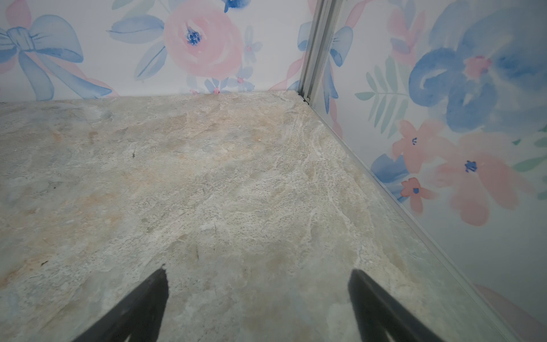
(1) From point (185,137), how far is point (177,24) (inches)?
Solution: 8.0 in.
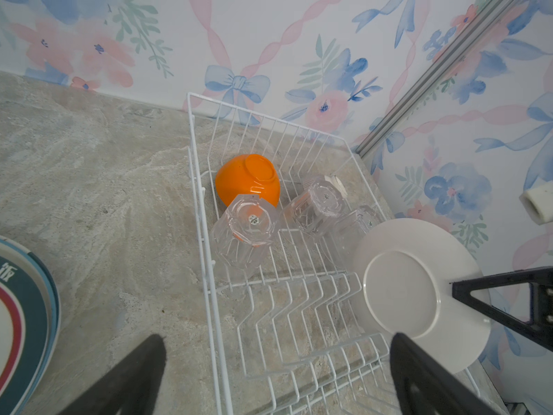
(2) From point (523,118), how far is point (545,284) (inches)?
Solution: 20.5 in.
